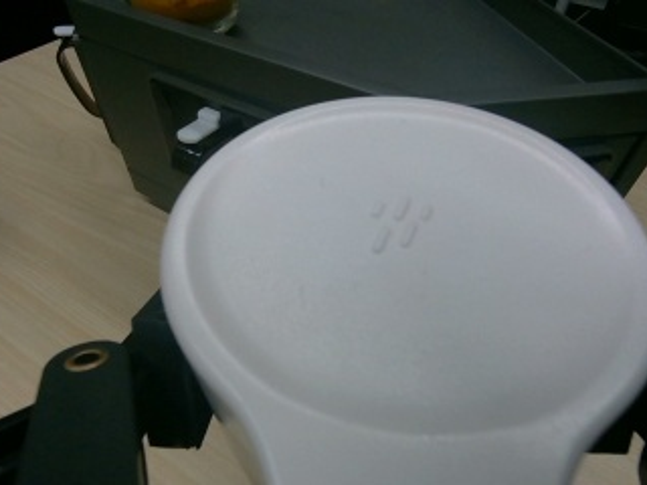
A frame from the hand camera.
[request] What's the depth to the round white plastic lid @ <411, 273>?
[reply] roughly 7.4 centimeters
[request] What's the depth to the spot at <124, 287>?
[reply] roughly 27.5 centimeters
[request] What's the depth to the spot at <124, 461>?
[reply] roughly 5.2 centimeters
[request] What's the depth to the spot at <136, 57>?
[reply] roughly 22.0 centimeters
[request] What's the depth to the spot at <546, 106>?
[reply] roughly 16.1 centimeters
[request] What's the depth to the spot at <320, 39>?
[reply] roughly 24.0 centimeters
